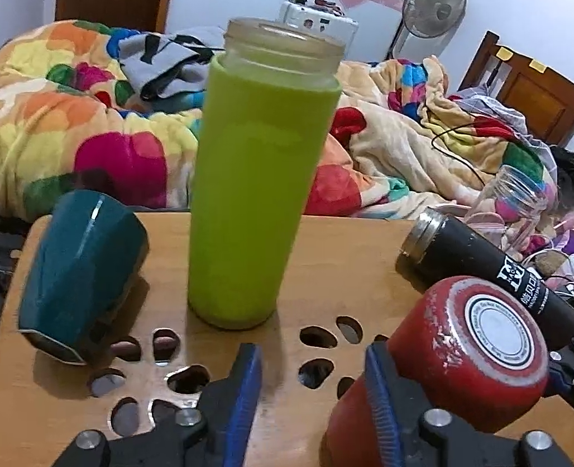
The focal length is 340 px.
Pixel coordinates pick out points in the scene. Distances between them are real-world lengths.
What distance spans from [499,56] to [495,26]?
0.741 feet

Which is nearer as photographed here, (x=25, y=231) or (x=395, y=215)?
(x=25, y=231)

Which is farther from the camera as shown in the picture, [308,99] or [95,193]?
[95,193]

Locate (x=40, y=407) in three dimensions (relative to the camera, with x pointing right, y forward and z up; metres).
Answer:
(-0.154, 0.148, -0.099)

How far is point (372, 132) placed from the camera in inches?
24.67

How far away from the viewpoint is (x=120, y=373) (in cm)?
18.4

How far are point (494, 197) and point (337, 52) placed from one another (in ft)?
0.813

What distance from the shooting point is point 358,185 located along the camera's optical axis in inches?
22.64

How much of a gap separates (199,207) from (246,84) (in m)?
0.071

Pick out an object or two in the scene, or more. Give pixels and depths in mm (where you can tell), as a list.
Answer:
- colourful quilt [65,128]: 388 mm
- black flask [489,268]: 259 mm
- clear jar [517,201]
- tall green bottle [255,184]: 155 mm
- dark teal cup [79,274]: 163 mm

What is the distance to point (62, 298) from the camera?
15.2 cm

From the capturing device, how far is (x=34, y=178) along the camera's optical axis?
36.6 centimetres

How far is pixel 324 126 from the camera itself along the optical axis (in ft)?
0.485

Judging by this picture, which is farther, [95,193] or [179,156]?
[179,156]

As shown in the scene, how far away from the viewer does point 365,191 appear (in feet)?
1.903

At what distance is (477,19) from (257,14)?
1.258 metres

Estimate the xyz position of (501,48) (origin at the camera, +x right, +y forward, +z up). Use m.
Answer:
(1.003, 1.251, 0.935)

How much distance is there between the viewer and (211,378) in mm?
196
